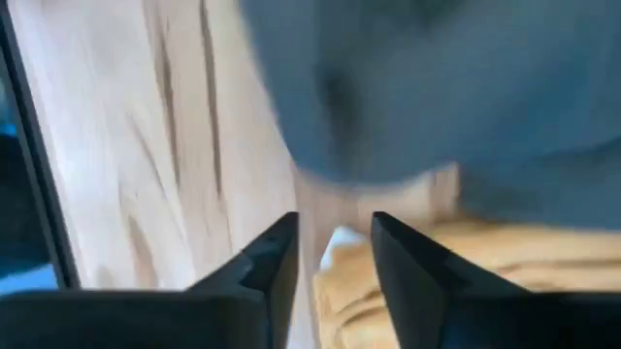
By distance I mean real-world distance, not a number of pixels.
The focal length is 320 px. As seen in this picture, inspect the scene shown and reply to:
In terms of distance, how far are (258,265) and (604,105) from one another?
238 millimetres

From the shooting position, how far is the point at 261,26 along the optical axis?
21.0cm

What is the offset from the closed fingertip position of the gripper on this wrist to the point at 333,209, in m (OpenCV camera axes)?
(0.008, 0.007, 0.122)

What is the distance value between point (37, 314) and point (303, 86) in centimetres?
19.5

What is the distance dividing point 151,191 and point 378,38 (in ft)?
0.64

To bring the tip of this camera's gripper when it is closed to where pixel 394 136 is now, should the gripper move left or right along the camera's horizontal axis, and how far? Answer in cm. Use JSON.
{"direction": "right", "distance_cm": 4.7}

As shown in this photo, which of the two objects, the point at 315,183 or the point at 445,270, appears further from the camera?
the point at 315,183

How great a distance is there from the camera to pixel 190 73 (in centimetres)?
22.0

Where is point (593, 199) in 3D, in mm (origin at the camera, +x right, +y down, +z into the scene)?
(177, 15, 195)

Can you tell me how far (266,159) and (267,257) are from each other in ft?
0.53

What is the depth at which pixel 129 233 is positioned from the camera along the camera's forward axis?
247 mm

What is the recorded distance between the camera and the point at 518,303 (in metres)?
0.04

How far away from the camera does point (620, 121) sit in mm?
192

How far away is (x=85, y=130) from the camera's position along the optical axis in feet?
0.77

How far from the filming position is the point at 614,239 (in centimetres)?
18.9

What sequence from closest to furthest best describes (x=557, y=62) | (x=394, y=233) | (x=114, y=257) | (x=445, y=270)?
1. (x=445, y=270)
2. (x=394, y=233)
3. (x=557, y=62)
4. (x=114, y=257)

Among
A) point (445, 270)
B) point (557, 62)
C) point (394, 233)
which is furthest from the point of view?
point (557, 62)

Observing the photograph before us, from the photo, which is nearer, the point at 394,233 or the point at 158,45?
the point at 394,233

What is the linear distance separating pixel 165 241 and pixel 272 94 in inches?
5.56

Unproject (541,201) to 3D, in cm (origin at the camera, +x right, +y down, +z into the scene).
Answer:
(15.2, 1.7, 20.4)

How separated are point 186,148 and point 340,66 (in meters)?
0.12

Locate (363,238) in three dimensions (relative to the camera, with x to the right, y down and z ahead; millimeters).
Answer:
(40, 46, 229)

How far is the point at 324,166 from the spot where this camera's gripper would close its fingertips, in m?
0.12

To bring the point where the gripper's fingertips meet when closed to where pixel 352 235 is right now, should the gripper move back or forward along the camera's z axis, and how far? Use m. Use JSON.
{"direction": "forward", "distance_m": 0.122}

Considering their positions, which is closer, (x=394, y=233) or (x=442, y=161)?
(x=394, y=233)

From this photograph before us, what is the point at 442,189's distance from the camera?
8.75 inches

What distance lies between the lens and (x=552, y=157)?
0.21 metres
